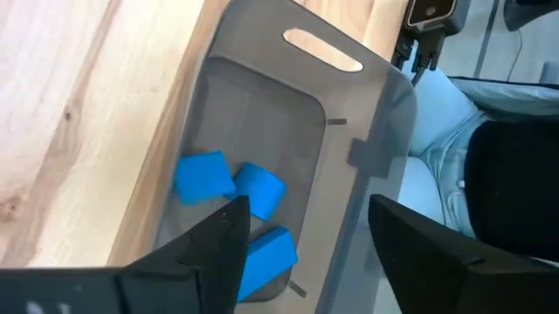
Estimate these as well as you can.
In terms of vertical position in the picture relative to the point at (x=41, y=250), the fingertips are further up.
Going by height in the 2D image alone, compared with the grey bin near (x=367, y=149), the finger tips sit lower.
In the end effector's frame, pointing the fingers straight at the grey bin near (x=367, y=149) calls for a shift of 7.2 centimeters to the right and 2.9 centimeters down.
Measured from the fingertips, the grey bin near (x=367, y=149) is 18.1 centimeters away.
